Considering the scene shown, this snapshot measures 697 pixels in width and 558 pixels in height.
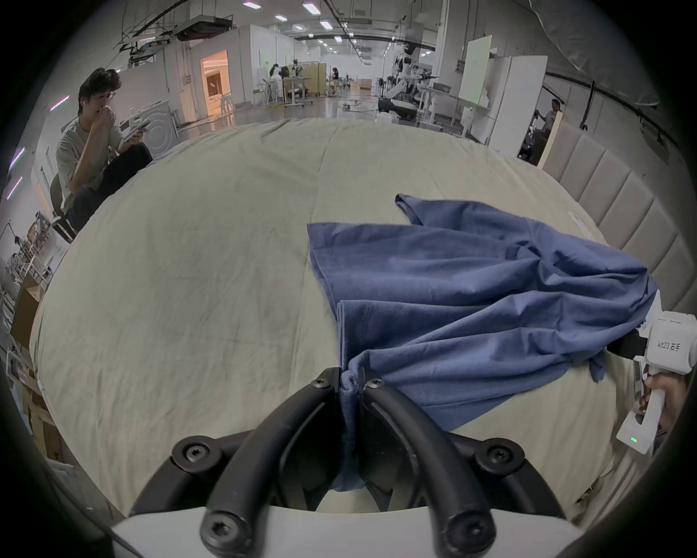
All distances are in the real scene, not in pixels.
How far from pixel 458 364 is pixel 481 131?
13.533 feet

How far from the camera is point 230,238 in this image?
23.1 centimetres

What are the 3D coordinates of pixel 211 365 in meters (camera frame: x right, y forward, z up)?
(-0.118, 0.142, -0.073)

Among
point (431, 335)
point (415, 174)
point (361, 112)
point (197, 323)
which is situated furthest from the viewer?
point (361, 112)

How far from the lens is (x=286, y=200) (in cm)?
28.3

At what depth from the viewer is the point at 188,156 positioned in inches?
18.54

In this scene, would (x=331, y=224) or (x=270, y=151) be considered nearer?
(x=331, y=224)

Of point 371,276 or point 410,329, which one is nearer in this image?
point 410,329

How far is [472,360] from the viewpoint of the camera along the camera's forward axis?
0.422 feet

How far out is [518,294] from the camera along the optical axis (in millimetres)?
161

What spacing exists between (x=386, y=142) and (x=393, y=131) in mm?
186

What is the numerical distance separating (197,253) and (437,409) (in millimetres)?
300

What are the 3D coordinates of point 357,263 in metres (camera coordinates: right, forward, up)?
(0.008, 0.198, 0.016)

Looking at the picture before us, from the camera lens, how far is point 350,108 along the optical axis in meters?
3.369

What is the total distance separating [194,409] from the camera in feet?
0.383

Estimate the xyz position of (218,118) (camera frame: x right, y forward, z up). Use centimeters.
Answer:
(-339.0, 357.2, 420.3)

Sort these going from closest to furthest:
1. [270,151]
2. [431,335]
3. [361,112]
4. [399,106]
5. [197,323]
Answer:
[431,335], [197,323], [270,151], [399,106], [361,112]

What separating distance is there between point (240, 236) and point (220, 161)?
13.85 inches

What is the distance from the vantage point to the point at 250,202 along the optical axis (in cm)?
28.0

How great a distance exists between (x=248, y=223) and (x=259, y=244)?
50 millimetres

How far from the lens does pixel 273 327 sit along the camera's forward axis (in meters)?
0.169

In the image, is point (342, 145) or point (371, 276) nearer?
point (371, 276)

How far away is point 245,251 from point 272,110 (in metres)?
5.313
